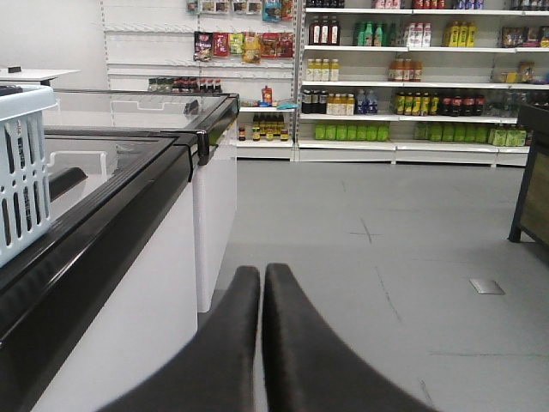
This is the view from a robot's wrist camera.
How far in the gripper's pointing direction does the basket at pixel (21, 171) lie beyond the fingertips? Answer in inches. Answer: 10.8
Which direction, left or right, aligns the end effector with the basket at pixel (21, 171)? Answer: left
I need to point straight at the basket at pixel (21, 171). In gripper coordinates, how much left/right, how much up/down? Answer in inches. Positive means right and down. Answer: [-8.6, 2.3]
